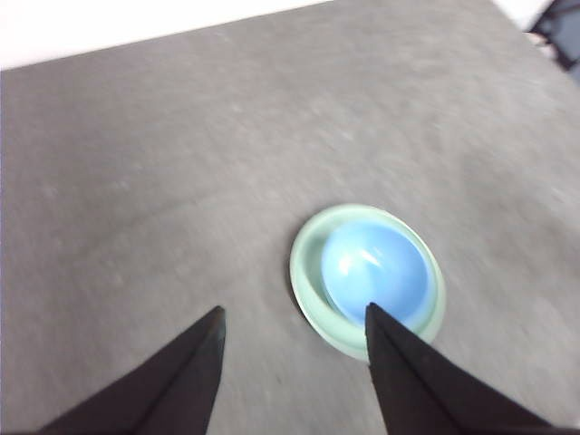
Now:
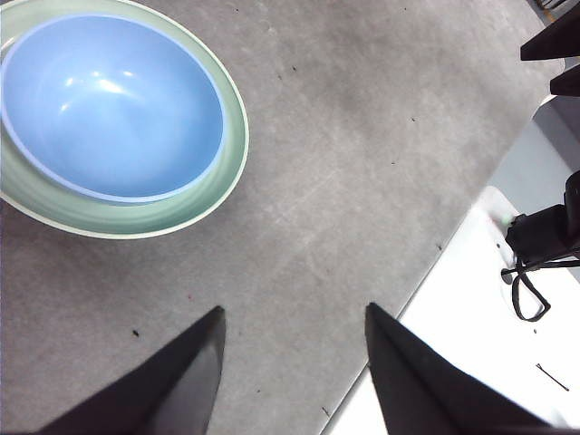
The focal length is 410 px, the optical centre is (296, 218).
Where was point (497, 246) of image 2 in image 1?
out of view
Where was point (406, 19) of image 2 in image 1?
[525, 229]
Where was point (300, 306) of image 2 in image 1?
out of view
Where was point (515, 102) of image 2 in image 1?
out of view
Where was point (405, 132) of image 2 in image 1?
[516, 347]
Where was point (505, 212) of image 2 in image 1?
out of view
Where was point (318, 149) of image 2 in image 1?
hidden
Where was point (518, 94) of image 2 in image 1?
out of view
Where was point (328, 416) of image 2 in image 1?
out of view
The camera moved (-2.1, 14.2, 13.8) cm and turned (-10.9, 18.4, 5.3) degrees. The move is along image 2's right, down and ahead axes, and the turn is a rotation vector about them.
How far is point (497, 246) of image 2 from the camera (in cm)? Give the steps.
Match in image 1: out of view, so can't triangulate
Estimated depth ≈ 50.9 cm
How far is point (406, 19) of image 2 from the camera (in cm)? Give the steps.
Match in image 1: (525, 229)
Lens distortion: small
With the camera's turn undone = (525, 229) rotated by (10.9, -18.4, -5.3) degrees = (373, 139)
Shift in y = 139 - 19 = 120 px
Pixels from centre = 139 - 218 = -79 px
Depth = (focal length × move down - pixels from centre × move ahead) / shift = (410 × 14.2 - (-79) × 13.8) / 120 = (5822 - (-1090.2)) / 120 = 6912.2 / 120 = 57.6 cm
